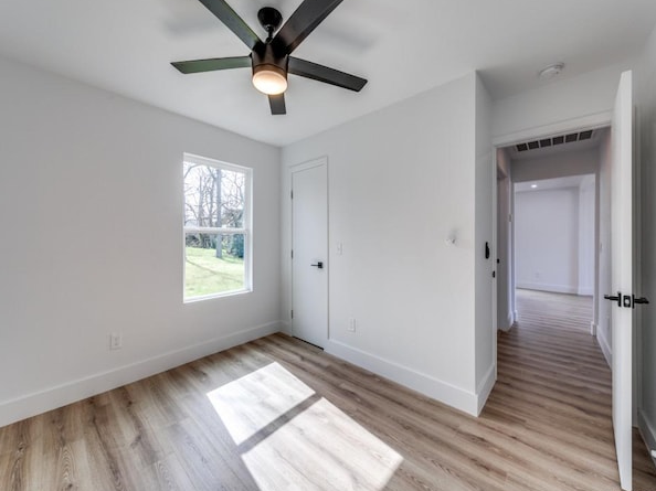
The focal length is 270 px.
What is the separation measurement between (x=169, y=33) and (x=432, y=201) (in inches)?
83.5

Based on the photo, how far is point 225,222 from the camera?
3.19m

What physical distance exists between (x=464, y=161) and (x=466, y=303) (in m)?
1.08

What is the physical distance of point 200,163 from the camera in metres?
2.95

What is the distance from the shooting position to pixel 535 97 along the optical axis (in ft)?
7.24

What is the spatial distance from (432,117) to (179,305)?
9.61ft

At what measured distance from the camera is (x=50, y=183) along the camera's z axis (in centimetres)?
203

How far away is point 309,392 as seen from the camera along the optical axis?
7.41 ft

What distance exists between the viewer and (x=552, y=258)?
6404 mm

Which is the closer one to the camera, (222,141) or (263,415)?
(263,415)

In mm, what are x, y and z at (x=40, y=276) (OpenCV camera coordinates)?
(-2134, 232, 1988)

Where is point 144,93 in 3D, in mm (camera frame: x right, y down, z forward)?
(-1570, -1299, 2310)

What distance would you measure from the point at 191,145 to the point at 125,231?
108cm

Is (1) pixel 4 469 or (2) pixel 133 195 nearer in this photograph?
(1) pixel 4 469

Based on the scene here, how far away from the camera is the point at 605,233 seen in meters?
3.11

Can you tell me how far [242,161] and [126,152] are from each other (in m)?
1.16

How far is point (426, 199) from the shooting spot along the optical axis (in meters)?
2.26

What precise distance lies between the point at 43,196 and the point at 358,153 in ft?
8.54

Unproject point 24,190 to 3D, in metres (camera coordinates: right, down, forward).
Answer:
(-2.18, -0.39, 1.93)

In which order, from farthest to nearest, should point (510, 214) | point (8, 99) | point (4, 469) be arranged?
point (510, 214) > point (8, 99) > point (4, 469)

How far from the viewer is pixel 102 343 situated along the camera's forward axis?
226cm

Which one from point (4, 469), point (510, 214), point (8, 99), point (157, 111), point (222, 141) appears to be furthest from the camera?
point (510, 214)

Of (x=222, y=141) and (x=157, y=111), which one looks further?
(x=222, y=141)
